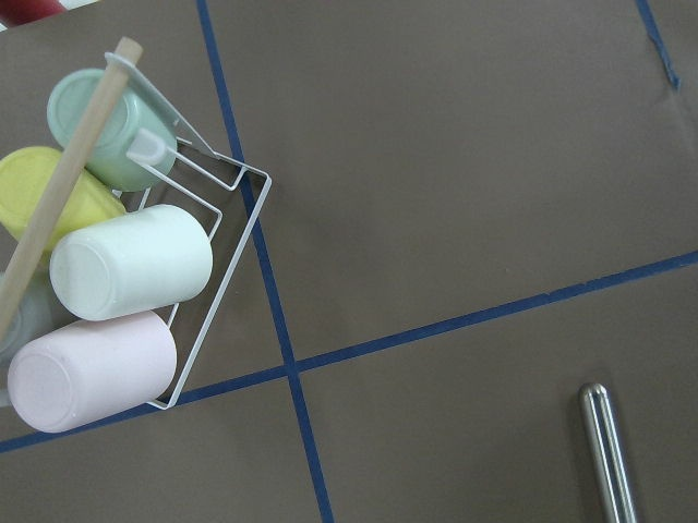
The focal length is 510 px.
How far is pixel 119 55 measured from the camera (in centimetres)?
30.3

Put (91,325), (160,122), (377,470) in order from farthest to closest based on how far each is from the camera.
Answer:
(377,470)
(160,122)
(91,325)

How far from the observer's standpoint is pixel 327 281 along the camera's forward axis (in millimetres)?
458

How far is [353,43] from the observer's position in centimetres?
48.5

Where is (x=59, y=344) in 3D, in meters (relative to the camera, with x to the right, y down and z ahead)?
(-0.173, 0.048, 0.302)

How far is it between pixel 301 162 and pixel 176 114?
0.128 m

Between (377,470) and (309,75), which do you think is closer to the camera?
(377,470)

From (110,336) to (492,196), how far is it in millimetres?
330

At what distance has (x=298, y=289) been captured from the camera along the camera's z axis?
1.506 feet

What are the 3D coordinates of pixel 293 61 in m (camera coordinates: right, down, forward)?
(-0.053, -0.195, 0.487)

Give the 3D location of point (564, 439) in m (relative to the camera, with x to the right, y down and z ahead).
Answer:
(0.181, 0.148, 0.428)

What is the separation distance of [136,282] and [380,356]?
21.7 cm

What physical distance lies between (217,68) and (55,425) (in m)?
0.347

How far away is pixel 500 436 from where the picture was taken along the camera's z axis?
431mm

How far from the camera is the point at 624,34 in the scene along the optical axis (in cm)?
47.0

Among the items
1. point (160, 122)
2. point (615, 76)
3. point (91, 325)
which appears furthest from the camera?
point (615, 76)

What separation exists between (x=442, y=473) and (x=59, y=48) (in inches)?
21.43

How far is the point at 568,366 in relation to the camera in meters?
0.435

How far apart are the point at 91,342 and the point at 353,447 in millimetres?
233

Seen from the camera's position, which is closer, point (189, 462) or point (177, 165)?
point (189, 462)

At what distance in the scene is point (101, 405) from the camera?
12.40 inches

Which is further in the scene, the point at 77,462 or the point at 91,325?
the point at 77,462

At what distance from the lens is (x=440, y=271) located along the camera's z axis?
453 millimetres
